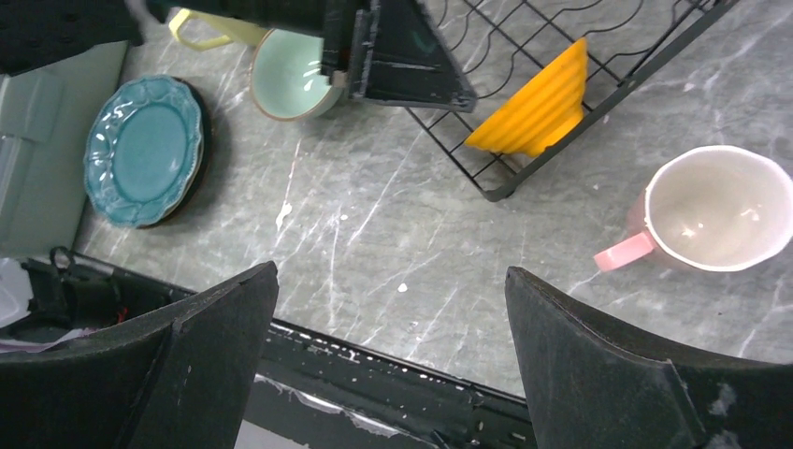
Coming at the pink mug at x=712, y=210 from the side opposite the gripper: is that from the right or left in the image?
right
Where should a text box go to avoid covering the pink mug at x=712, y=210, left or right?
left
